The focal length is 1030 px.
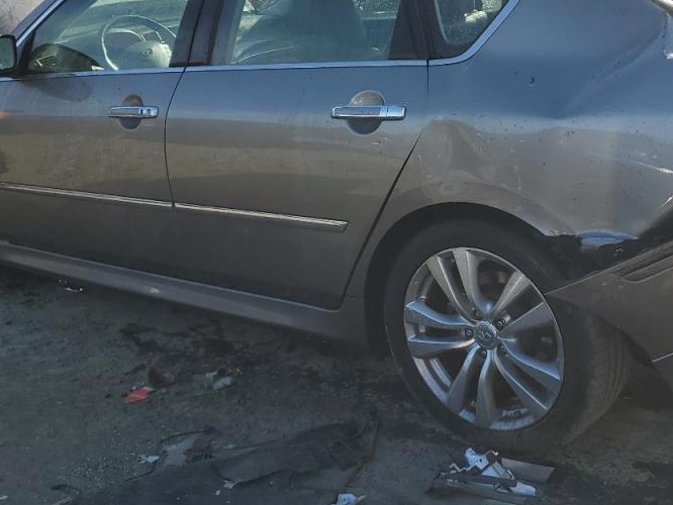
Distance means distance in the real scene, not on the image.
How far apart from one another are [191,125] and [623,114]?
5.60 ft

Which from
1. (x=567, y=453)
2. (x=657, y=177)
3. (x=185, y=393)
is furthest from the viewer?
(x=185, y=393)

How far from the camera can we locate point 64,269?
15.6ft

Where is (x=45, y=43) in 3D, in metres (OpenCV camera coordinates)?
(-1.27, -0.92, 4.59)

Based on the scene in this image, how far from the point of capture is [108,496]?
3.33 metres

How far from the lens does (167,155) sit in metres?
4.00

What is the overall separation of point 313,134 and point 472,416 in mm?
1079

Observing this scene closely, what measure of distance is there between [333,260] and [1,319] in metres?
2.13

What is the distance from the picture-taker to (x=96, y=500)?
10.9ft

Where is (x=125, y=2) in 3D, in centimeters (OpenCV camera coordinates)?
(-89, -106, 440)

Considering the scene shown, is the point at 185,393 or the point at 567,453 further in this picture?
the point at 185,393

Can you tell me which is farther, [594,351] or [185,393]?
[185,393]

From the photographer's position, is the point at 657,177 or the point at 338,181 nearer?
the point at 657,177

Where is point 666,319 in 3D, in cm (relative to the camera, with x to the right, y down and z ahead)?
(93, 19, 287)

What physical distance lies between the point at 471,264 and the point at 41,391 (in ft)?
6.30

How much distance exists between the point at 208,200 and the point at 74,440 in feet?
3.22

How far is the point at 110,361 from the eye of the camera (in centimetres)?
444

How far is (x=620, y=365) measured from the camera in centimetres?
314

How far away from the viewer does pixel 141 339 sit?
4625 mm

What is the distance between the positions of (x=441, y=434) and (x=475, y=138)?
3.60ft

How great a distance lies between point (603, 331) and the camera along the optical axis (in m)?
3.06

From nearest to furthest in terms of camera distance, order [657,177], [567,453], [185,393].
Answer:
[657,177] < [567,453] < [185,393]

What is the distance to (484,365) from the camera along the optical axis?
131 inches
